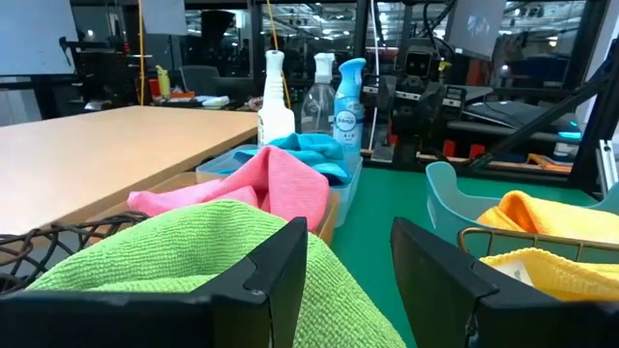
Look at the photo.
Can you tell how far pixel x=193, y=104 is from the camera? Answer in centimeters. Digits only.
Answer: 224.3
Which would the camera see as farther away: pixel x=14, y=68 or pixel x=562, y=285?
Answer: pixel x=14, y=68
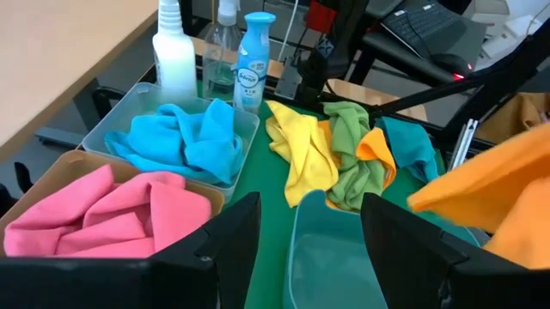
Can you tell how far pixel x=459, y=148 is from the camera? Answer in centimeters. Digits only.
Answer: 63.5
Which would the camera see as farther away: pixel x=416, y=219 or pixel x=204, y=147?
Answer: pixel x=204, y=147
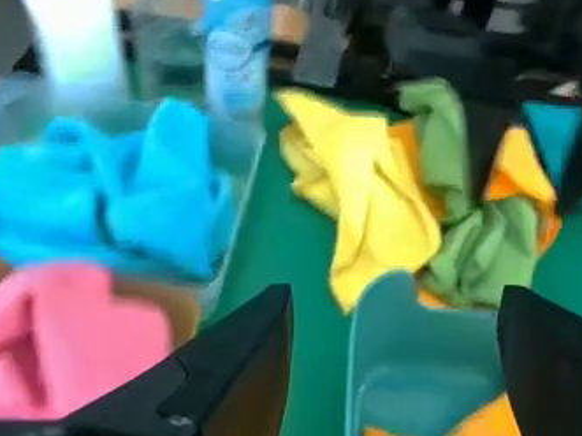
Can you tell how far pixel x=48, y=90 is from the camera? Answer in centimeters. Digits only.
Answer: 56.1
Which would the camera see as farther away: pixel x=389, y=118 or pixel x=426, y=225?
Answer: pixel x=389, y=118
